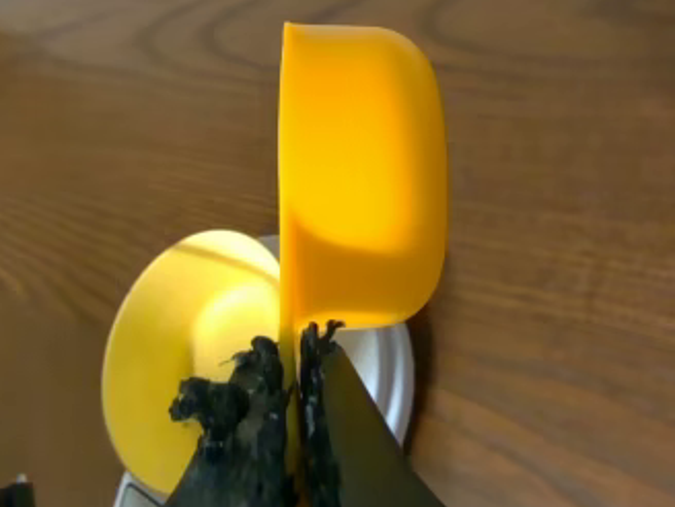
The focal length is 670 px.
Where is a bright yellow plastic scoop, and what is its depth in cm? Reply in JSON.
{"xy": [365, 176], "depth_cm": 10.0}
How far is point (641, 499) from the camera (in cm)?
25.4
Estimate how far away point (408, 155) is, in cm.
10.2
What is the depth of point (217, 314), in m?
0.360
